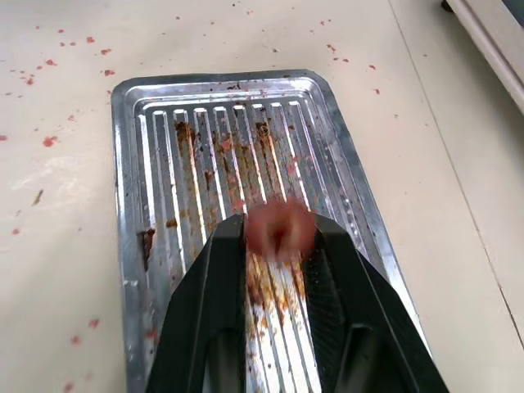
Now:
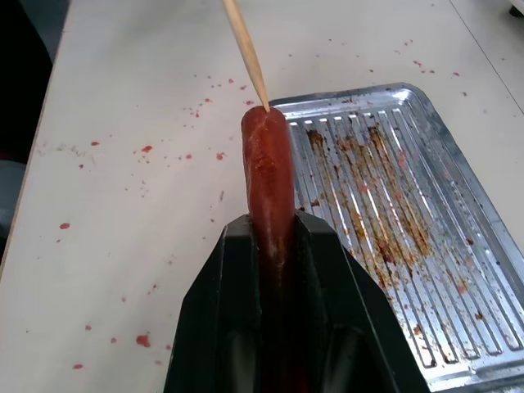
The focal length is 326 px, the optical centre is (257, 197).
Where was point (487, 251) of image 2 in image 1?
hidden
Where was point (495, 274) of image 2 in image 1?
hidden
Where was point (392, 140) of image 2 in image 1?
[284, 141]
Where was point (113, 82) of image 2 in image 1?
out of view
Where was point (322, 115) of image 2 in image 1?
[199, 104]
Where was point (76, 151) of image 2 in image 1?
out of view
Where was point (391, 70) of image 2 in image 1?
[299, 52]
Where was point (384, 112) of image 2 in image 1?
[279, 105]
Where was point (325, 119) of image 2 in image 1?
[202, 109]
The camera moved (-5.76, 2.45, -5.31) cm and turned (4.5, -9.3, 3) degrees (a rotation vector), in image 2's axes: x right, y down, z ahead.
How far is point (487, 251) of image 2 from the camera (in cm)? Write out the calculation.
Match in image 1: hidden, so can't triangulate
Depth by eye ≈ 21.3 cm
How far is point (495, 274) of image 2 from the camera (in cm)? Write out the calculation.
Match in image 1: hidden, so can't triangulate
Depth by eye ≈ 20.6 cm
